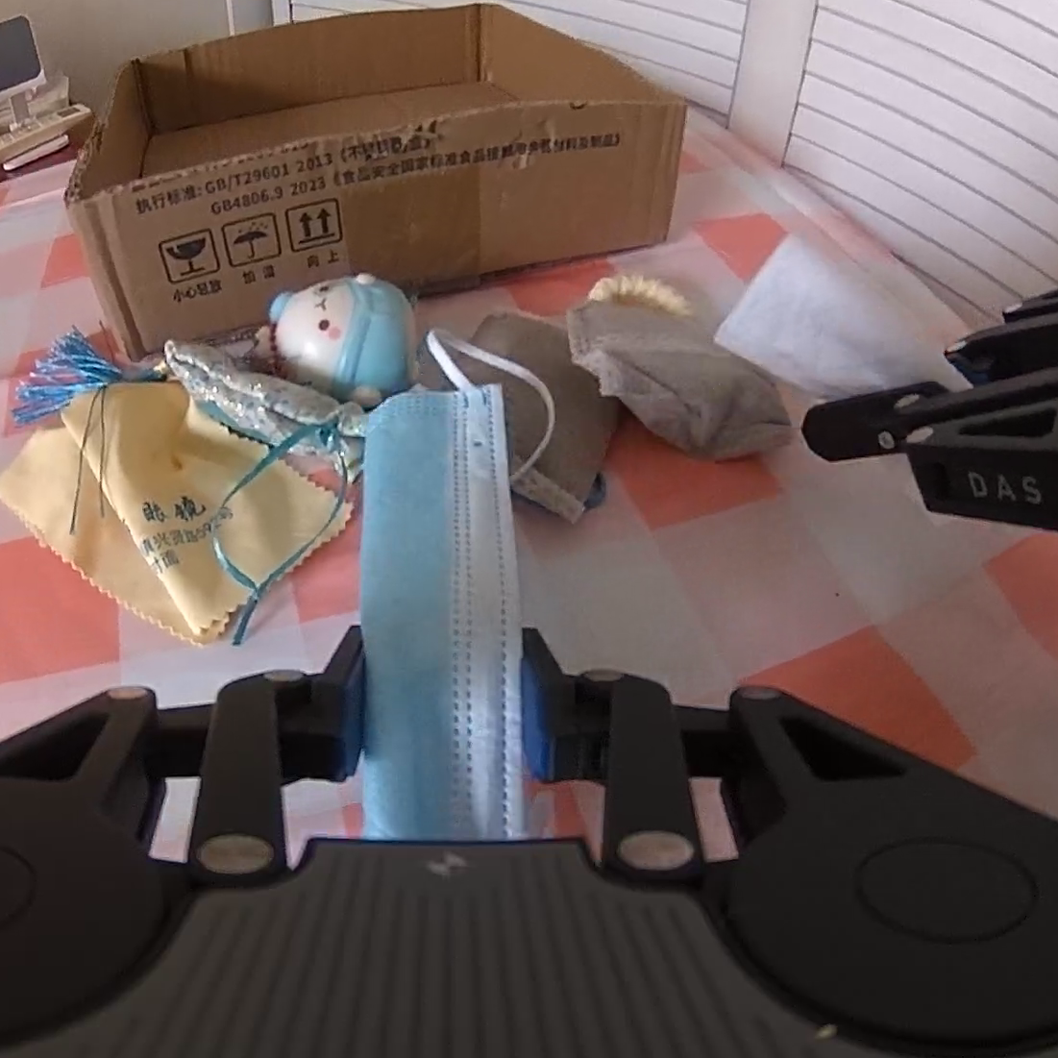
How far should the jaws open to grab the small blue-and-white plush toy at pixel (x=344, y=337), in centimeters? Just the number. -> 4.6
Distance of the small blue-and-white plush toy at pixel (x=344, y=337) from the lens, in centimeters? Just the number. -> 22.5
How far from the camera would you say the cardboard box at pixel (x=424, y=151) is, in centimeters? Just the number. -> 24.9
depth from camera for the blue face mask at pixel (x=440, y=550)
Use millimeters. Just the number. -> 157
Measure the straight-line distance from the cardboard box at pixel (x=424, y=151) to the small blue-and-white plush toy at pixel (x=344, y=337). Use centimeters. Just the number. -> 8.4
